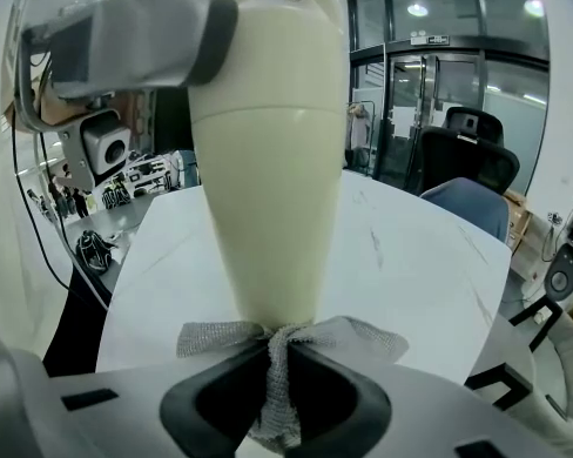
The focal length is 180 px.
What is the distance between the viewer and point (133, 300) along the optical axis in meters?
0.158

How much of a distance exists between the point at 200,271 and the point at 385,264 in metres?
0.244

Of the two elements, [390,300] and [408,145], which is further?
[408,145]

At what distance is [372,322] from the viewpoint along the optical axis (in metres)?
0.146

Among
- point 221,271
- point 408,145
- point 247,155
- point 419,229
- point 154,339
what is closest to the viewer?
point 247,155

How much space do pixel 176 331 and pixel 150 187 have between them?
15.086 ft

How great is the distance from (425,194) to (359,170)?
3335 millimetres

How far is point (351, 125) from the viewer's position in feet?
10.133

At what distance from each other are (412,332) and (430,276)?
0.333 ft

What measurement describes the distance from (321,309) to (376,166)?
3.874 meters

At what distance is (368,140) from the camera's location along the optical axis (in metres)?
3.180

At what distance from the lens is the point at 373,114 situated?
2901 mm

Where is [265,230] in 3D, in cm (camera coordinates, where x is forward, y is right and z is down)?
(8.9, -1.0, 0.1)

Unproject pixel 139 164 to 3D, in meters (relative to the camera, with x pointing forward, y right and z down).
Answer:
(3.133, -3.160, -1.502)

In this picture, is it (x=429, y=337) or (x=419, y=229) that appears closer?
(x=429, y=337)

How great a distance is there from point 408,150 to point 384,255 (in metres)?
3.485

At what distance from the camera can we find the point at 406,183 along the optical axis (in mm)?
2907

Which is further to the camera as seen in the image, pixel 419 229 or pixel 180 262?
pixel 419 229

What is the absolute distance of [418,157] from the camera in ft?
8.456

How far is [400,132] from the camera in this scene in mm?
2722

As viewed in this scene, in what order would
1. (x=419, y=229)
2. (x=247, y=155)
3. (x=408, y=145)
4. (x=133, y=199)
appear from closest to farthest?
(x=247, y=155), (x=419, y=229), (x=408, y=145), (x=133, y=199)

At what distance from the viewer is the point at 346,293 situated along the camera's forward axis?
0.180 metres

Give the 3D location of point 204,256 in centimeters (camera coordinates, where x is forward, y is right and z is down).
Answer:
(23.2, -11.5, 3.7)
